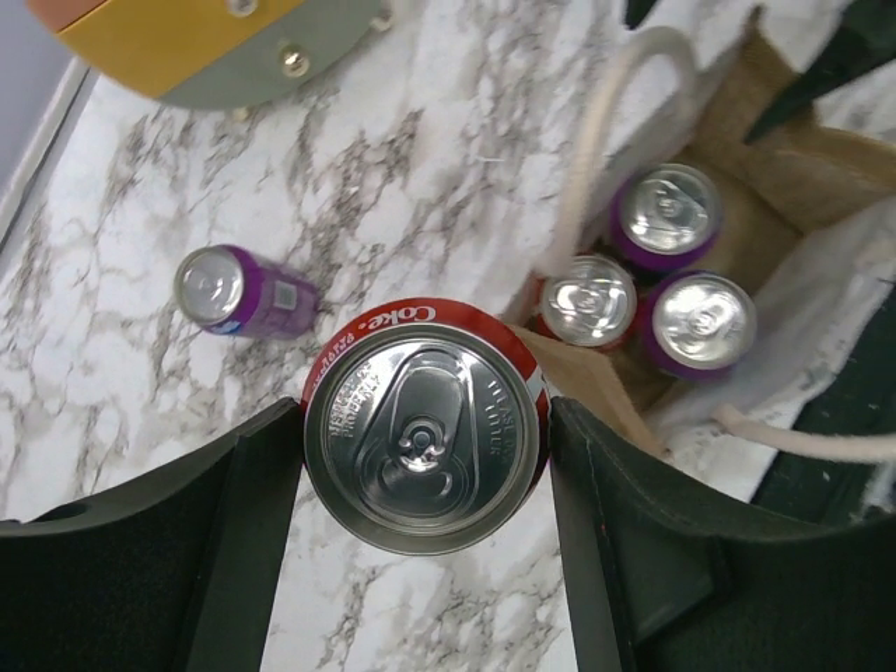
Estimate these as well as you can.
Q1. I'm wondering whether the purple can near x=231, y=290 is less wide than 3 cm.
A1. no

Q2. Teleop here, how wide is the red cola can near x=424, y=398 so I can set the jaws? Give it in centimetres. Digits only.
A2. 5.6

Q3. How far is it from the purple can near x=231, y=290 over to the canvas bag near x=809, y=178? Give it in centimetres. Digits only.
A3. 37.1

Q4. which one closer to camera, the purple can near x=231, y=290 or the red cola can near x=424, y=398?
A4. red cola can

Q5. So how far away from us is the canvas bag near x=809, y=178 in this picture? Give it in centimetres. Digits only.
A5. 32.3

